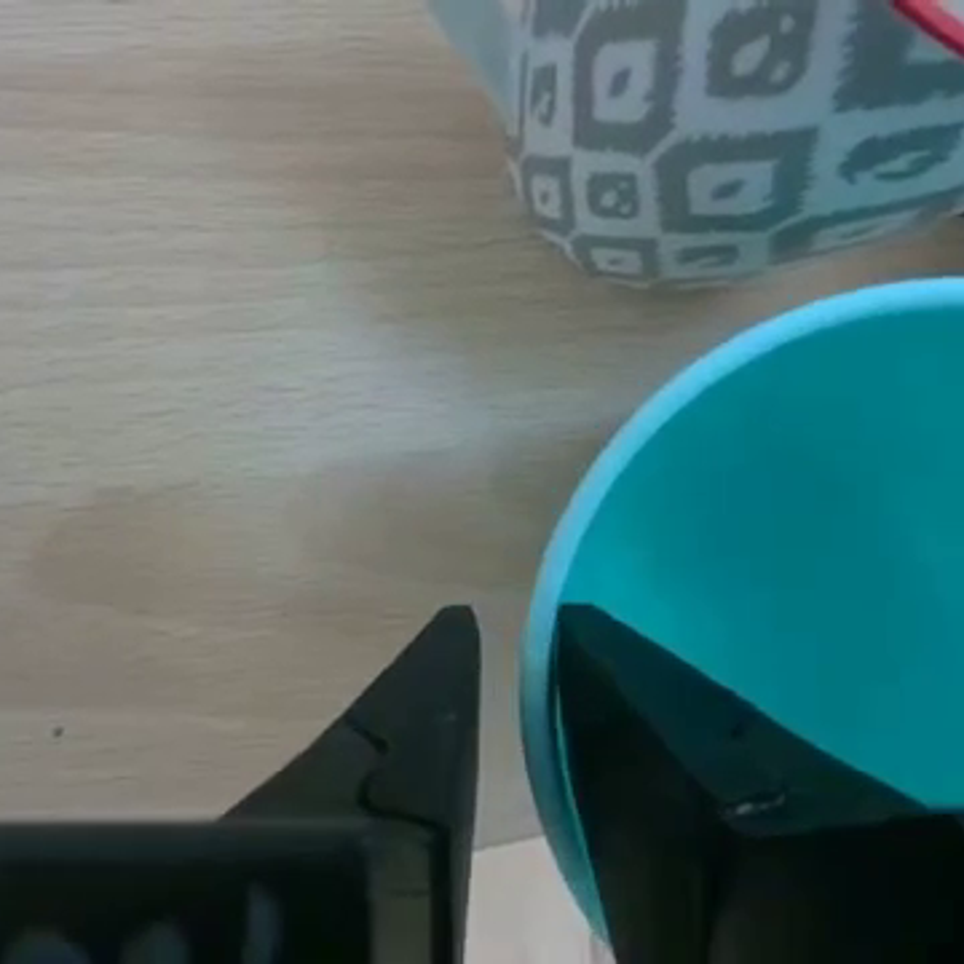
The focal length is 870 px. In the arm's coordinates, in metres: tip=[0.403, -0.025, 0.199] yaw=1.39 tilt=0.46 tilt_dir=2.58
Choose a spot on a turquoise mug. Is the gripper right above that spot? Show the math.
Turquoise mug: at (911, 536)
Where the gripper would land: (428, 600)
Error right in the image: about 0.062 m
Error up in the image: about 0.013 m
Image right, in the arm's axes = (cos(yaw), sin(yaw)) = (cos(1.39), sin(1.39)) = (0.180, 0.984)
Image up, in the arm's axes = (-sin(yaw), cos(yaw)) = (-0.984, 0.180)
Move = error right * image right + error up * image up = 0.062 * (0.180, 0.984) + 0.013 * (-0.984, 0.180) = (-0.002, 0.063) m
New position = tip + move = (0.403, -0.025) + (-0.002, 0.063) = (0.401, 0.038) m
Length of the move = sqrt((-0.002)^2 + 0.063^2) = 0.063 m
Lined up (within 0.02 m)? 0.063 >= 0.02, so no
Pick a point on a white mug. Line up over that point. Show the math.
White mug: at (751, 135)
Where the gripper would land: (428, 600)
Error right in the image: about 0.026 m
Error up in the image: about 0.061 m
Image right, in the arm's axes = (cos(yaw), sin(yaw)) = (cos(1.39), sin(1.39)) = (0.180, 0.984)
Image up, in the arm's axes = (-sin(yaw), cos(yaw)) = (-0.984, 0.180)
Move = error right * image right + error up * image up = 0.026 * (0.180, 0.984) + 0.061 * (-0.984, 0.180) = (-0.055, 0.037) m
New position = tip + move = (0.403, -0.025) + (-0.055, 0.037) = (0.348, 0.012) m
Length of the move = sqrt((-0.055)^2 + 0.037^2) = 0.066 m
Lined up before the move (within 0.02 m)? 0.066 >= 0.02, so no
